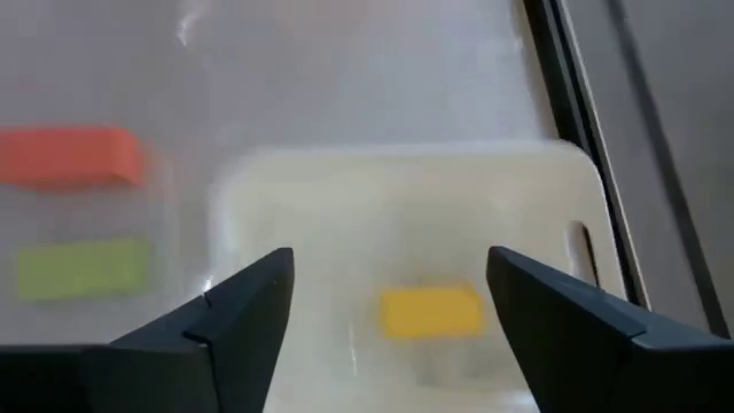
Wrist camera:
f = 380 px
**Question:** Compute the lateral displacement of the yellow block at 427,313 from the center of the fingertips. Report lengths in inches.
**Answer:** 1.1 to the right

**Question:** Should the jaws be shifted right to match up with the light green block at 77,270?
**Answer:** No

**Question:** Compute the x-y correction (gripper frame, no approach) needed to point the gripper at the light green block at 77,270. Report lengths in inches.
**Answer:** 7.1 to the left, 2.3 down

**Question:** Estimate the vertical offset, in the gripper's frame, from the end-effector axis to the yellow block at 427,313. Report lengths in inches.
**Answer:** 3.7 down

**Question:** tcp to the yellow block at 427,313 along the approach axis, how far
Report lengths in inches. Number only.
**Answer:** 4.0

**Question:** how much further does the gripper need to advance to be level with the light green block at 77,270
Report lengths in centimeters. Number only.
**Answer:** 9.4

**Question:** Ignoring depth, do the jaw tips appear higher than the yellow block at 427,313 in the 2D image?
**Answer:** Yes

